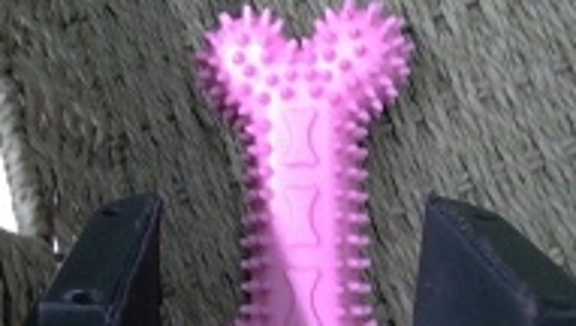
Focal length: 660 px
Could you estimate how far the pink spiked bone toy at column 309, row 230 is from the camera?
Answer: About 165 millimetres from the camera.
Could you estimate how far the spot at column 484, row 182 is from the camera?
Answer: About 190 millimetres from the camera.
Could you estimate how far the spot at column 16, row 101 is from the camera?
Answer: About 141 millimetres from the camera.
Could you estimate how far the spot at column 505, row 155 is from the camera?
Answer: About 190 millimetres from the camera.
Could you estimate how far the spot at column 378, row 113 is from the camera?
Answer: About 182 millimetres from the camera.
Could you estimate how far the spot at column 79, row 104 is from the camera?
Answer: About 183 millimetres from the camera.
